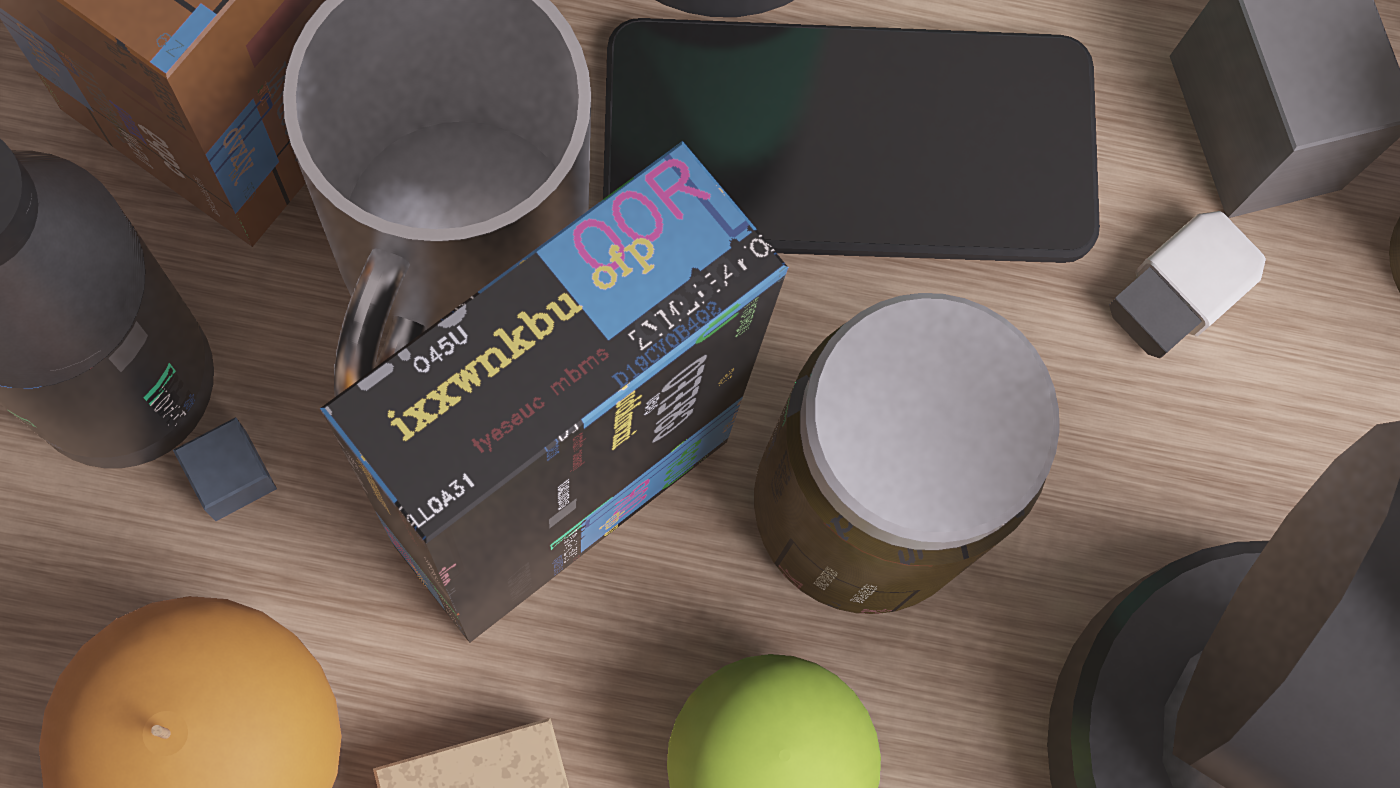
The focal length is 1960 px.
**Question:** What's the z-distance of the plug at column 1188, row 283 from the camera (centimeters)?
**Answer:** 57.3 centimetres

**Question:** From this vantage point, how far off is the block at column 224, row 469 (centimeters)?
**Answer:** 53.9 centimetres

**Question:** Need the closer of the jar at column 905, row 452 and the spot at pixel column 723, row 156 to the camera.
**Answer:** the jar at column 905, row 452

